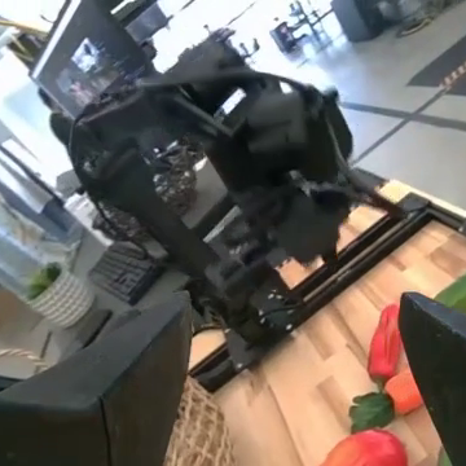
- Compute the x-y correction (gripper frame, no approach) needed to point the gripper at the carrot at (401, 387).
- 15.4 cm right, 28.3 cm down
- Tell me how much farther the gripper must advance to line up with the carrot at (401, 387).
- 30.1 cm
